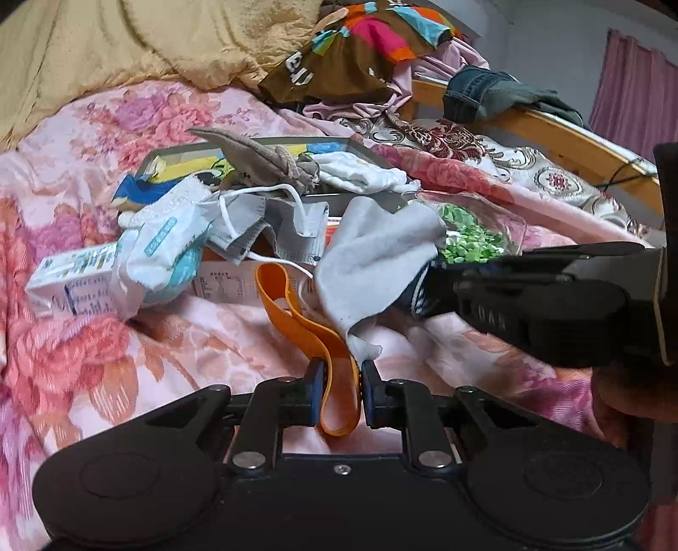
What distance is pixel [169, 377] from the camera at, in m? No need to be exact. The depth is 0.14 meters.
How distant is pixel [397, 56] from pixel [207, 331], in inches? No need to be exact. roughly 27 inches
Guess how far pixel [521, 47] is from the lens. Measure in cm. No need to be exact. Estimated at 188 centimeters.
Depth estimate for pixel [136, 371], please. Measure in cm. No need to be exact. About 14 centimeters.
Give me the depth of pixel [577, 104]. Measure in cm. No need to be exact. Somewhere near 175 centimeters.
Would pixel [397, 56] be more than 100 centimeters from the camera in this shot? Nope.
